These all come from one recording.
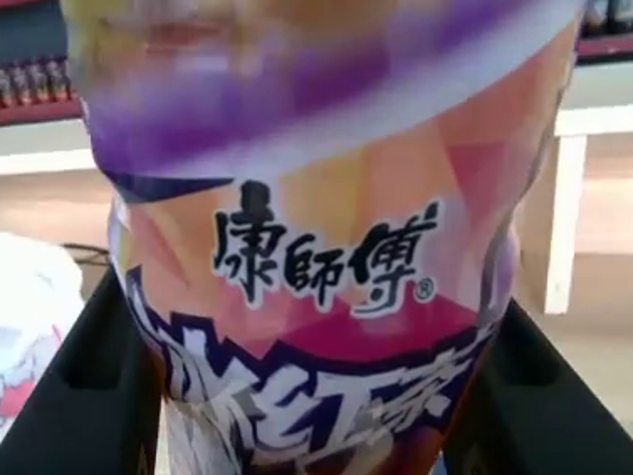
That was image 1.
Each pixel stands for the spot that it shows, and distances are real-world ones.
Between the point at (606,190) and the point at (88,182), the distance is 55.5 centimeters.
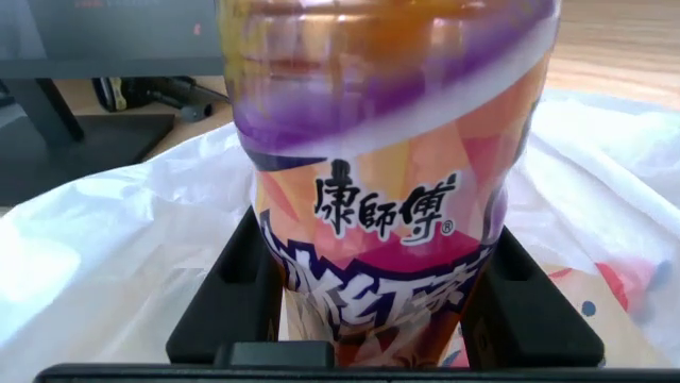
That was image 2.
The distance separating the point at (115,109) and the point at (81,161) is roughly 13.5 centimeters.
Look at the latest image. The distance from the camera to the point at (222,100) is 50.3 centimeters.
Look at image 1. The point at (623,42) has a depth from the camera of 158.9 centimeters.
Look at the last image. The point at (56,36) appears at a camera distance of 30.7 centimeters.
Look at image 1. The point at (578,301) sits 50.4 centimeters from the camera.
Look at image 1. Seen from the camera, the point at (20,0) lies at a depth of 179.1 centimeters.
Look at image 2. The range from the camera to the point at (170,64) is 30.2 centimeters.
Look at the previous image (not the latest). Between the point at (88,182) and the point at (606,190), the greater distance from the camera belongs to the point at (88,182).
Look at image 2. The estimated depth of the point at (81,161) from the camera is 38.7 centimeters.
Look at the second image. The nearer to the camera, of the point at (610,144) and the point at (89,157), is the point at (610,144).
